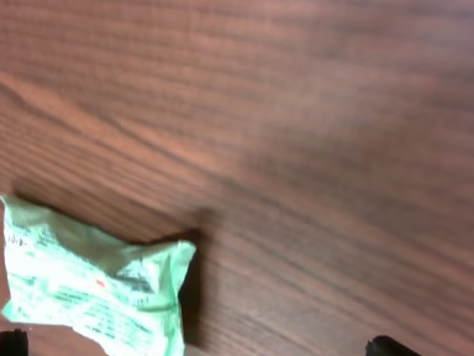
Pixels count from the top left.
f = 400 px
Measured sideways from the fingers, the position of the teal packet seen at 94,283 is 5.2 centimetres left.
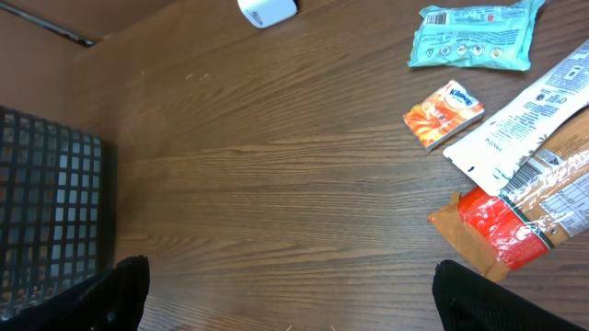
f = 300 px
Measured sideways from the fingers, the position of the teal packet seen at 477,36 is 21.0 centimetres right.
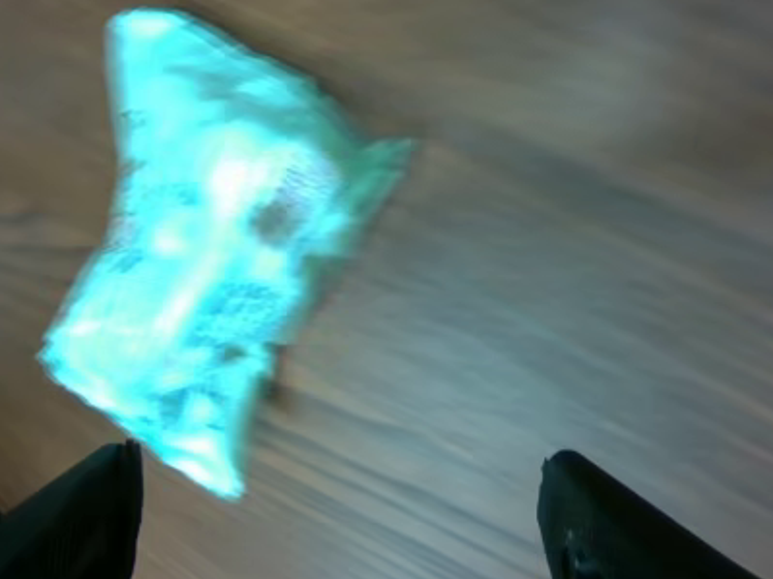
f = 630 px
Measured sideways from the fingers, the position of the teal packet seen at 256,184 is 2.2 centimetres left.
